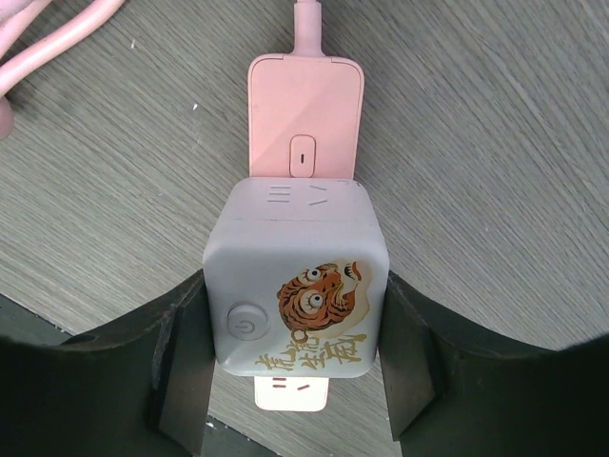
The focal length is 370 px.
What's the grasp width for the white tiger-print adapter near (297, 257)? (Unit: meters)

0.054 m

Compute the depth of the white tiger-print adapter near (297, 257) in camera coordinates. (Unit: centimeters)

11.0 cm

